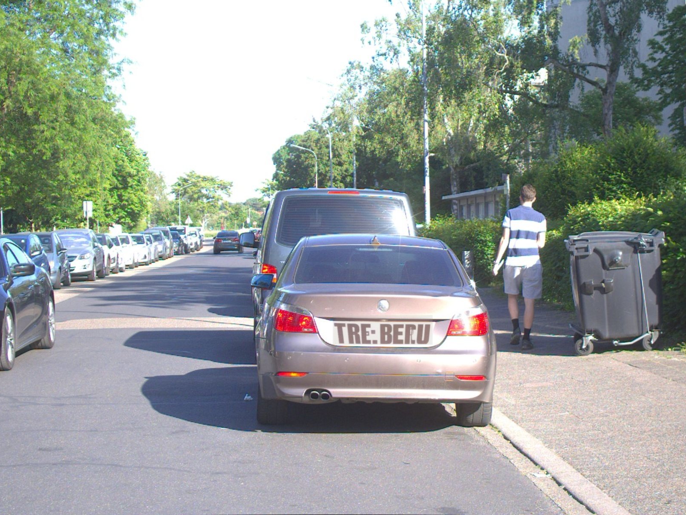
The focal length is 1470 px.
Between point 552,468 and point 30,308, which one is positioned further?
point 30,308

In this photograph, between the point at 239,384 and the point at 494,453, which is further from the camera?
the point at 239,384

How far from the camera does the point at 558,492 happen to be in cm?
874

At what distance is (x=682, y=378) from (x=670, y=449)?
3999 mm

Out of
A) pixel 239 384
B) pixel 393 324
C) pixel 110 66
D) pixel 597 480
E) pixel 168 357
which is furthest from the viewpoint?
pixel 110 66

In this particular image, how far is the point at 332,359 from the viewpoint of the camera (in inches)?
404

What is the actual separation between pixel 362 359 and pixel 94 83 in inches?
2411

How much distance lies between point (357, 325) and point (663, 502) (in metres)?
2.74

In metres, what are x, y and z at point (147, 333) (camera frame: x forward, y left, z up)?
(21.03, 2.80, -1.09)

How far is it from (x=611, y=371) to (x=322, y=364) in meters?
5.06

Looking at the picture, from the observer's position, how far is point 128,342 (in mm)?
19314

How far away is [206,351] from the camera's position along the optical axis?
59.0 feet

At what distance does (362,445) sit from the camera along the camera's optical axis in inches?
405

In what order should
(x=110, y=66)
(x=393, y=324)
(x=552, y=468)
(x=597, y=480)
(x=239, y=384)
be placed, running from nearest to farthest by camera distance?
(x=597, y=480) → (x=552, y=468) → (x=393, y=324) → (x=239, y=384) → (x=110, y=66)

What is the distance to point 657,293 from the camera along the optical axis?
52.1 ft

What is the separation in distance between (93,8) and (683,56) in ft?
94.2

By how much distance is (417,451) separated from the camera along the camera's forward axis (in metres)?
10.0

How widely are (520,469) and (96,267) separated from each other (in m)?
36.4

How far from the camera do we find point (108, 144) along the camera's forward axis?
2880 inches

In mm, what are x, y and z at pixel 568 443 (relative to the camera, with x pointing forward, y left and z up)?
(10387, -1587, -1302)

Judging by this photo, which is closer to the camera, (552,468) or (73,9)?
(552,468)

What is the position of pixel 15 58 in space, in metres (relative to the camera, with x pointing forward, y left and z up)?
(69.64, 15.59, 9.40)

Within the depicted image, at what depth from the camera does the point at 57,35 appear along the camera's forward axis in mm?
71662
